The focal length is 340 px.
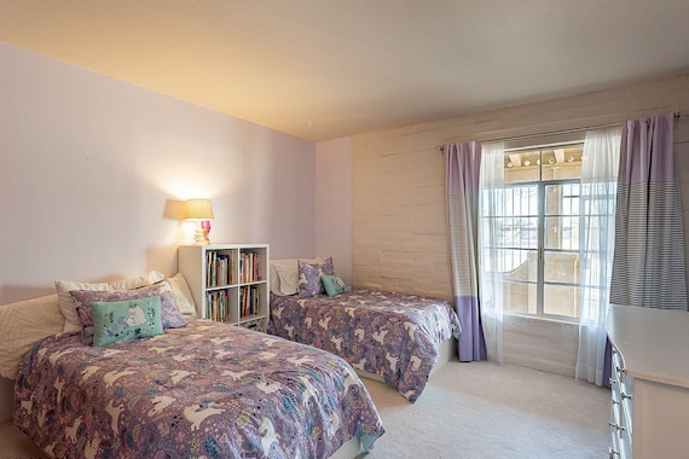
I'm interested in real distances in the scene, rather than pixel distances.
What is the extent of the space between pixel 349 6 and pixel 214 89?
63.5 inches

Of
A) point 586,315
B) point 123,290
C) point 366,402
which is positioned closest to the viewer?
point 366,402

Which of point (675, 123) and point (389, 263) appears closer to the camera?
point (675, 123)

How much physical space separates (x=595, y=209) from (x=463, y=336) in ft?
5.48

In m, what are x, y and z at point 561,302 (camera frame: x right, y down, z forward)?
(2.05, 0.69, 3.23)

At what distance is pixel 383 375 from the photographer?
2.90 m

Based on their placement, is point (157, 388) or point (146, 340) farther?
point (146, 340)

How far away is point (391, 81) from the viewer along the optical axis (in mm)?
2797

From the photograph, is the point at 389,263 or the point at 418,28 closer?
the point at 418,28

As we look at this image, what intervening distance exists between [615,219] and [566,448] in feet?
6.11

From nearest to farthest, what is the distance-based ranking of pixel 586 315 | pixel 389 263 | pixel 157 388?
1. pixel 157 388
2. pixel 586 315
3. pixel 389 263

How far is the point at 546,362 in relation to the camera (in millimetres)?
3228

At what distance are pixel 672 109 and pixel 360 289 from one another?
3.32m

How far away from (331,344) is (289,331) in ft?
1.70

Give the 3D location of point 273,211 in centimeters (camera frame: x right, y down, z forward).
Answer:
(-86, -21, 416)

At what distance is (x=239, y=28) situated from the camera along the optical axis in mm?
2046

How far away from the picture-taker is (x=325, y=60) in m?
2.44

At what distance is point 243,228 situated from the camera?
3809 millimetres

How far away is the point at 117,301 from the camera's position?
2.28 meters

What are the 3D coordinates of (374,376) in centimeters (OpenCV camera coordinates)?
(26, 131, 306)

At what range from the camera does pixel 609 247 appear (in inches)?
114

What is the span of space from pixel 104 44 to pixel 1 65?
69cm

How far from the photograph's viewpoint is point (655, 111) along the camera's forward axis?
9.00ft
